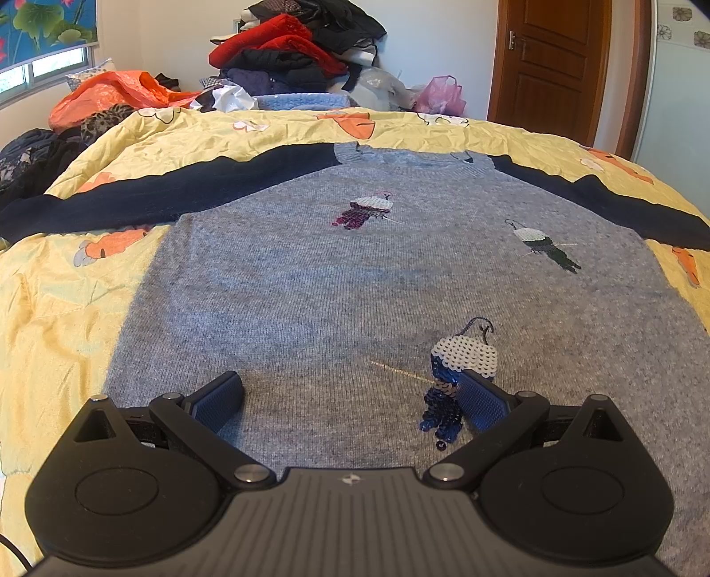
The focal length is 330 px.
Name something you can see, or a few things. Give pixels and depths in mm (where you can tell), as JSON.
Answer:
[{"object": "wooden door", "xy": [550, 67], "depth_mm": 1592}, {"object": "yellow quilt", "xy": [58, 284]}, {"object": "grey knit sweater", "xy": [337, 275], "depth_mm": 198}, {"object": "pink bag", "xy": [439, 93], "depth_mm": 1661}, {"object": "orange bag", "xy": [116, 93], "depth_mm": 593}]

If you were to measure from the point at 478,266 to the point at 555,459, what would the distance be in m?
0.17

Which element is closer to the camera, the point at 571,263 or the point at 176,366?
the point at 176,366

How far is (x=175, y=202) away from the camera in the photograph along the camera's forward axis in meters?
0.28

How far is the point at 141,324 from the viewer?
0.537 ft

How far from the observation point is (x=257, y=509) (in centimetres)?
4.8

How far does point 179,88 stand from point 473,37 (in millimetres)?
2215

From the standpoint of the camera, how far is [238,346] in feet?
0.52

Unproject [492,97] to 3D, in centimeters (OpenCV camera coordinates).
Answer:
(98.9, -137.6, 185.8)

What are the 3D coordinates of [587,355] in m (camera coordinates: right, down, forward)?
(0.136, 0.034, 0.153)

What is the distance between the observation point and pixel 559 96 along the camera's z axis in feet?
5.63

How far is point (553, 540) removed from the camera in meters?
0.04

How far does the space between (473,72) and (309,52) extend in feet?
3.90

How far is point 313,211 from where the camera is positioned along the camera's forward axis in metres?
0.27

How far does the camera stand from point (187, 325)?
0.551 ft

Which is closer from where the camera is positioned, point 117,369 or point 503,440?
point 503,440

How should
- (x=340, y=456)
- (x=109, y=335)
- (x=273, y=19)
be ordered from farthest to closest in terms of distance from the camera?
1. (x=273, y=19)
2. (x=109, y=335)
3. (x=340, y=456)

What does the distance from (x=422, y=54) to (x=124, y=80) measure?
1.90 metres
